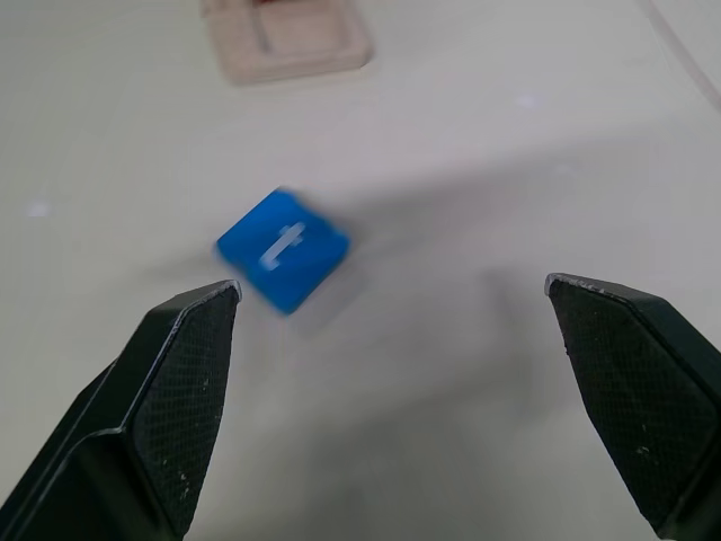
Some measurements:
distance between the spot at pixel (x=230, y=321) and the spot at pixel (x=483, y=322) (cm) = 7.7
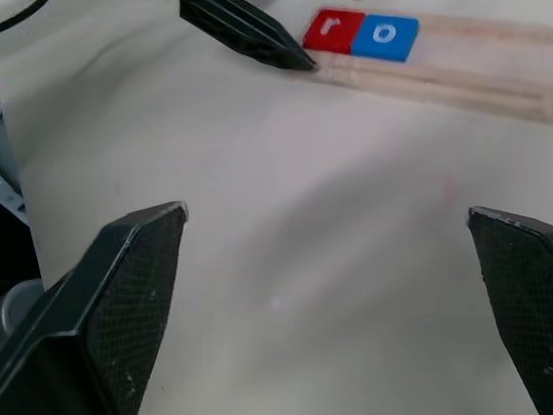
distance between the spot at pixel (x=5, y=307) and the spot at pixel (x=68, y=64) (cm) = 20.8
